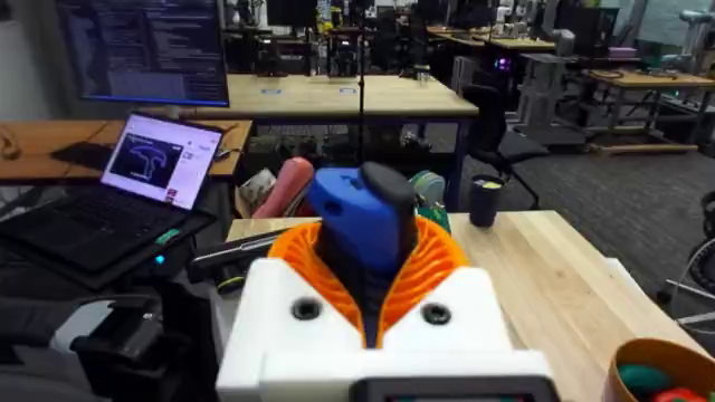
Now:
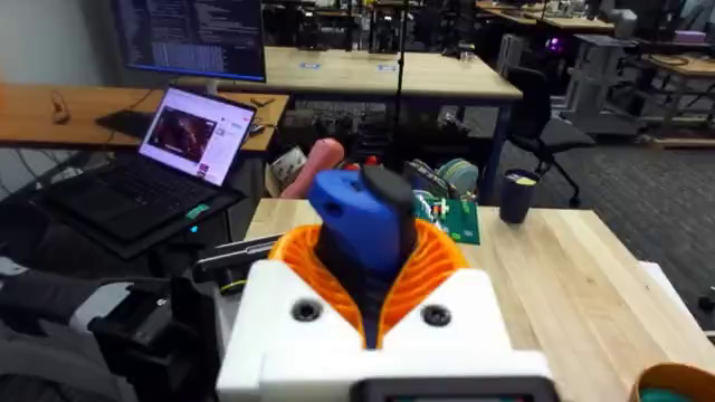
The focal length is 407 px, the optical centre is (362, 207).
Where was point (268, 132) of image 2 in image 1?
[234, 156]
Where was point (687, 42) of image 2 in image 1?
[621, 58]
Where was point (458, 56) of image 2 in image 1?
[415, 77]
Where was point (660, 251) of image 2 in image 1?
[616, 250]
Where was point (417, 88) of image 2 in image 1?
[378, 108]
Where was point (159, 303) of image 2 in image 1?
[145, 316]
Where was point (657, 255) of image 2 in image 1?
[614, 253]
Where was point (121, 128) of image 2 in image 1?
[79, 161]
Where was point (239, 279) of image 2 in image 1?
[235, 277]
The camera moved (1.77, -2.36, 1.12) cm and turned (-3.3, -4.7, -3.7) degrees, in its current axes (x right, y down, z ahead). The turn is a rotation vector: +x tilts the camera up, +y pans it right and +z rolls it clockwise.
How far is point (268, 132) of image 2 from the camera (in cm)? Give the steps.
In image 1: (234, 156)
Lens distortion: small
With the camera's turn undone = (234, 156) rotated by (3.3, 4.7, 3.7) degrees = (273, 126)
Parallax in y = 126 − 132 = -6 px, too small to triangulate
Depth by eye ≈ 164.5 cm
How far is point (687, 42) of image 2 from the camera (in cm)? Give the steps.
In image 1: (621, 58)
Lens distortion: small
With the camera's turn undone = (621, 58) rotated by (3.3, 4.7, 3.7) degrees = (688, 41)
Parallax in x = 688 − 687 = 1 px, too small to triangulate
Depth by eye ≈ 295.9 cm
